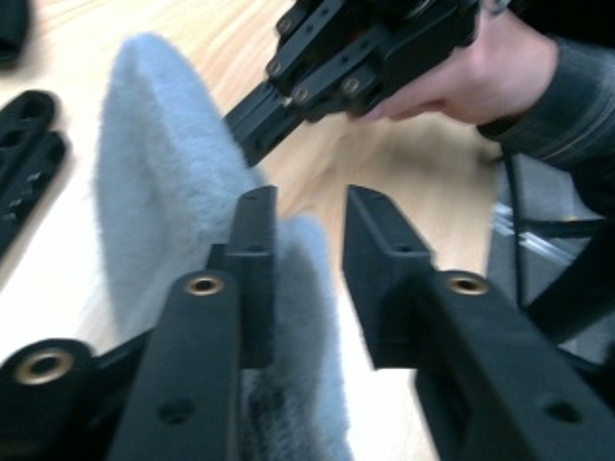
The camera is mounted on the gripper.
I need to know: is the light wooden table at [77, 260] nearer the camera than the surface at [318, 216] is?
yes
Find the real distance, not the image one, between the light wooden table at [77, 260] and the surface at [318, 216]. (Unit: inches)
around 5.4 inches
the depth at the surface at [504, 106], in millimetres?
around 238 millimetres
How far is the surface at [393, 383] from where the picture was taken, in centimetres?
around 21.8 centimetres
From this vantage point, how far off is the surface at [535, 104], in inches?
around 9.4 inches
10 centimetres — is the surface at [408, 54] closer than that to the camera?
no
